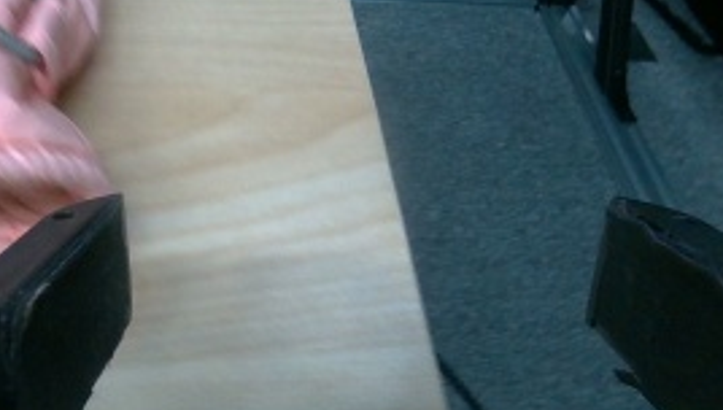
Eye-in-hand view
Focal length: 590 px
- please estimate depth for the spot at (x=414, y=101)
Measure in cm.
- 107 centimeters.
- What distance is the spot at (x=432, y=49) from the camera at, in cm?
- 116 centimeters.
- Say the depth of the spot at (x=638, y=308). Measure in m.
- 0.09 meters.
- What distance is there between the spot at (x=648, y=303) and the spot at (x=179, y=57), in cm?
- 15 centimeters.
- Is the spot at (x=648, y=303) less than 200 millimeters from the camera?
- Yep.
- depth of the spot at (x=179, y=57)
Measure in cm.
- 19 centimeters.
